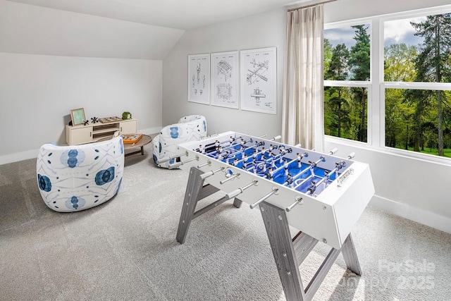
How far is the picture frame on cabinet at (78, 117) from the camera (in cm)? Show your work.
Opposite edges: (77, 108), (79, 124)
Physical size ~ 30.7 cm
Size in the image = sqrt((79 - 77)**2 + (124 - 108)**2) = 16 px
Focal length ~ 250 px
Distance from the camera = focal length * physical size / size in the image = 250 * 30.7 / 16 = 479.7 cm
